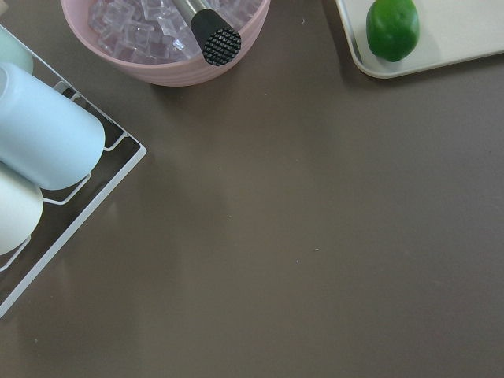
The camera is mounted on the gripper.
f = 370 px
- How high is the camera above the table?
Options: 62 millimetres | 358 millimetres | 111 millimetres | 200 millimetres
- 358 millimetres
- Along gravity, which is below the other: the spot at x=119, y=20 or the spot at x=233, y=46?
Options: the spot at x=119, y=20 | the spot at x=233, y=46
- the spot at x=119, y=20
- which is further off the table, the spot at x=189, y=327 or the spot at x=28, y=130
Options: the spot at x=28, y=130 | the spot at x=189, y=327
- the spot at x=28, y=130
